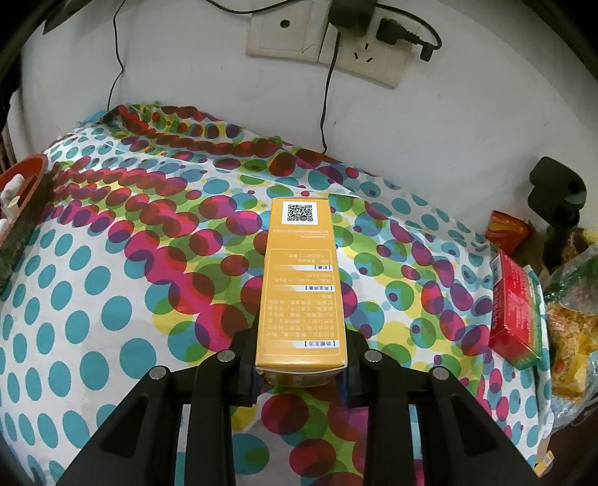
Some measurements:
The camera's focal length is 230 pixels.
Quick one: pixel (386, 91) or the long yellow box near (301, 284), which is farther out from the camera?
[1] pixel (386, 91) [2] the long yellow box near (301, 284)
[1] pixel (386, 91)

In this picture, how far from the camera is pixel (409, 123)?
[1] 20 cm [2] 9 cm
[1] 20 cm

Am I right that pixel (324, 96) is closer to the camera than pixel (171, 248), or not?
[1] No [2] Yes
[1] No

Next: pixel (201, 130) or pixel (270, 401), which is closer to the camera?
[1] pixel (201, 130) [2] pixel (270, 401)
[2] pixel (270, 401)

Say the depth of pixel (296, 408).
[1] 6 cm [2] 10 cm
[2] 10 cm

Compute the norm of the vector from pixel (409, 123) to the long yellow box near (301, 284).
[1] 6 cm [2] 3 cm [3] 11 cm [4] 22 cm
[4] 22 cm

